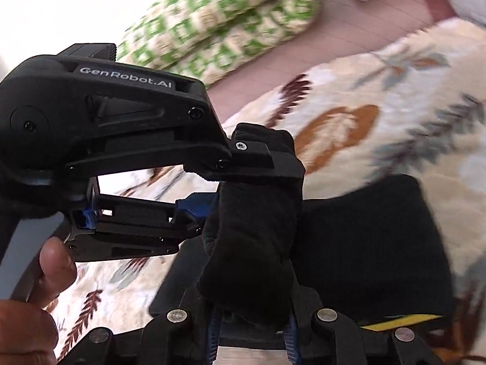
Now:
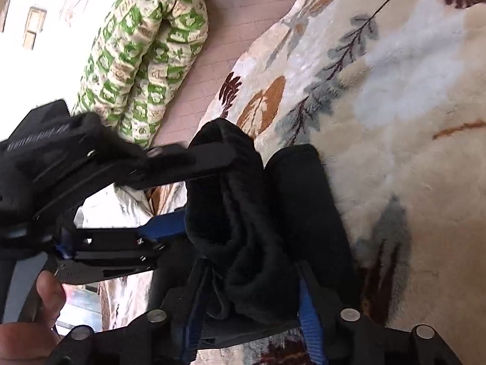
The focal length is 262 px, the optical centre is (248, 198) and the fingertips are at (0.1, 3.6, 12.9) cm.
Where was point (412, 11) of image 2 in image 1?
out of view
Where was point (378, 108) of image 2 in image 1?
[482, 179]
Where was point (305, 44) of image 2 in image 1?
[407, 90]
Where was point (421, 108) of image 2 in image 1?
out of view
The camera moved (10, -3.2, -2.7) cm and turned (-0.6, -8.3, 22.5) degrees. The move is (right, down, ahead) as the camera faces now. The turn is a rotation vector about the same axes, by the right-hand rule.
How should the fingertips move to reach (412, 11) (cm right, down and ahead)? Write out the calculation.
Same point in image 1: out of view, so can't triangulate
Depth ≈ 12.9 cm
Right of the camera ≈ 12.3 cm
Down from the camera ≈ -14.0 cm
Offset = (right, down, depth) - fingertips = (12.3, -14.0, 12.9) - (0.1, 3.6, 12.9) = (12.2, -17.6, 0.0) cm
Would the fingertips close on that exact spot? no
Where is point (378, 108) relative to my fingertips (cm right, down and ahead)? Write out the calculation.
Same point in image 1: (482, 179)
Lens distortion: too large to triangulate
Depth ≈ 14.4 cm
Right of the camera ≈ 8.2 cm
Down from the camera ≈ -5.7 cm
Offset = (right, down, depth) - fingertips = (8.2, -5.7, 14.4) - (0.1, 3.6, 12.9) = (8.1, -9.3, 1.5) cm
Would the fingertips close on that exact spot? no
